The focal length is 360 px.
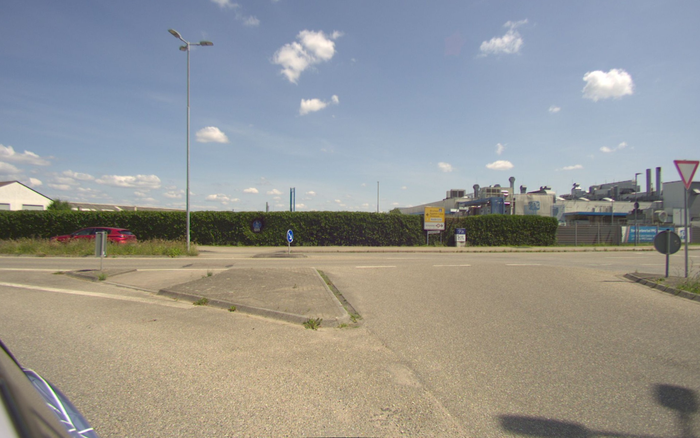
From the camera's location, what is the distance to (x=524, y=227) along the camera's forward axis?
29.9 metres

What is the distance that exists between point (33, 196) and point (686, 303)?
7869 cm

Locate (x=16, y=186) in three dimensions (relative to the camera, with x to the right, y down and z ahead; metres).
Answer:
(-52.13, -4.85, 57.80)

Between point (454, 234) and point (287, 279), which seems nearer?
point (287, 279)

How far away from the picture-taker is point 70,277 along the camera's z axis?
1081 cm

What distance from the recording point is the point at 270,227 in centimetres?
2618

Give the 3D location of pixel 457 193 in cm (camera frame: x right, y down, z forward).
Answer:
(2261, -466, 7300)

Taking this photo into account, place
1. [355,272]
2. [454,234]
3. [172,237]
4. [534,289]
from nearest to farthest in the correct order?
[534,289], [355,272], [172,237], [454,234]

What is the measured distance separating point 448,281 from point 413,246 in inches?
708

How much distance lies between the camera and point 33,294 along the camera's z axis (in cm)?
831

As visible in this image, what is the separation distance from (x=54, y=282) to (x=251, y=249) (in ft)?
52.8

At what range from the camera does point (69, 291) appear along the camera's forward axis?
8.65 meters

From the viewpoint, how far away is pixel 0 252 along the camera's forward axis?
53.2 ft

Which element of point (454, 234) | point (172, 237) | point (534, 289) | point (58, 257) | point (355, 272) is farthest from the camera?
point (454, 234)

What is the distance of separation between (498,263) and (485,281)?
6.85m

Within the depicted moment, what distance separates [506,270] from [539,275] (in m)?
1.52

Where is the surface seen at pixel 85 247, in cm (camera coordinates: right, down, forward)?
(-1141, 128, 1601)

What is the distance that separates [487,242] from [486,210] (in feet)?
118

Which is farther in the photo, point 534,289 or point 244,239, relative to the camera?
point 244,239

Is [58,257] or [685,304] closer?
[685,304]

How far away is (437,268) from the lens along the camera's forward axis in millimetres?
13597

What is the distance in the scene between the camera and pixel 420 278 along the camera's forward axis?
10.6m

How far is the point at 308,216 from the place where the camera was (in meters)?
26.5
